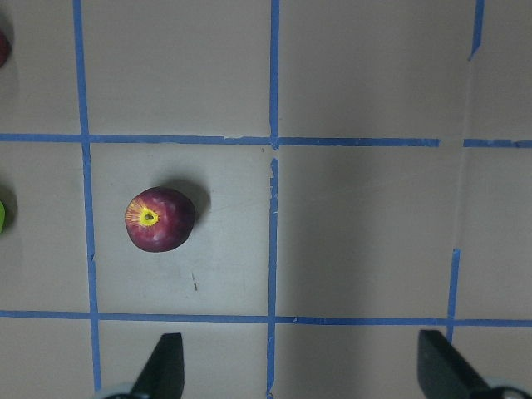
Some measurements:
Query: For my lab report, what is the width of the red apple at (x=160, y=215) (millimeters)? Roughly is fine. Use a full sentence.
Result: The real width of the red apple at (x=160, y=215) is roughly 78 mm.
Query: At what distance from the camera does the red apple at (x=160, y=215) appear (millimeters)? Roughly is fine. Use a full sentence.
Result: The red apple at (x=160, y=215) sits 425 mm from the camera.
